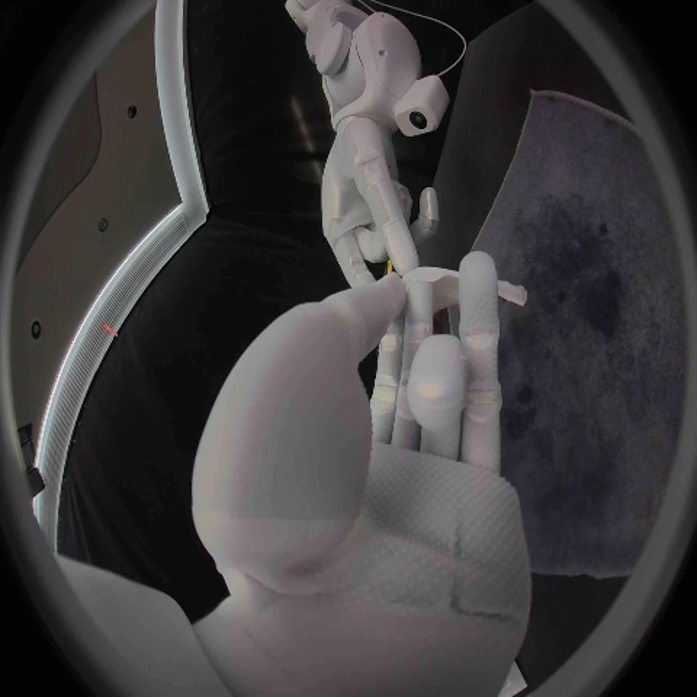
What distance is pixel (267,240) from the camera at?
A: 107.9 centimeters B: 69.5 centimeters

A: 107.9 centimeters

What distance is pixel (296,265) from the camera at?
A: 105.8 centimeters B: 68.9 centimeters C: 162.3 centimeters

A: 105.8 centimeters

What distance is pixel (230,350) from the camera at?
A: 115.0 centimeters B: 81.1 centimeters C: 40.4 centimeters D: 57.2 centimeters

B: 81.1 centimeters

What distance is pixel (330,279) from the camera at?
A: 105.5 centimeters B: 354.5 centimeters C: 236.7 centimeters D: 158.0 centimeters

A: 105.5 centimeters

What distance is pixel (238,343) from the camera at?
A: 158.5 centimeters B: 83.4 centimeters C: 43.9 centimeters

B: 83.4 centimeters

